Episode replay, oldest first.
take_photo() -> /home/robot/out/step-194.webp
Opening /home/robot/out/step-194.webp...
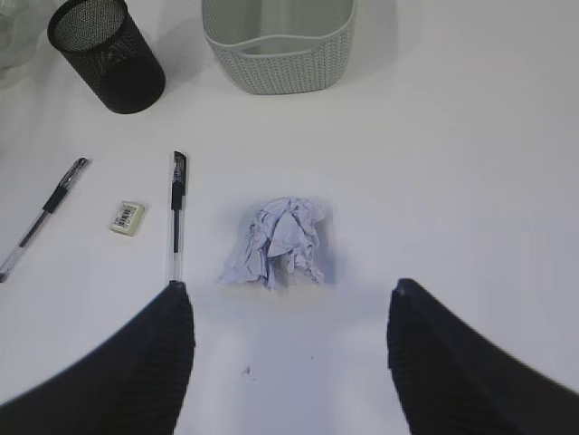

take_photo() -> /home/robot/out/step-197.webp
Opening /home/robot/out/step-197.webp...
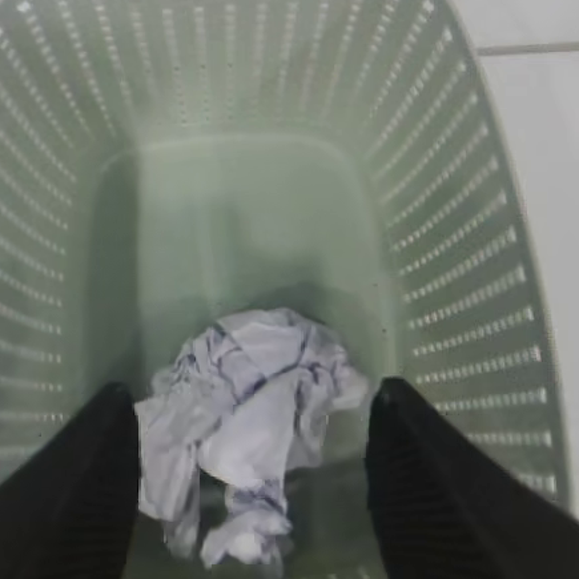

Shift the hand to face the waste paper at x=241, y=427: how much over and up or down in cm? Left: 0.2 cm and down: 5.6 cm
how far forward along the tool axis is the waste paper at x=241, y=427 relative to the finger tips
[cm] ~6.2 cm
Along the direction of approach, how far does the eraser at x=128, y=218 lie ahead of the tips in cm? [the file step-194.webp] ~30.5 cm
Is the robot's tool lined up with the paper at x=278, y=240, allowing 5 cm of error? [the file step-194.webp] No
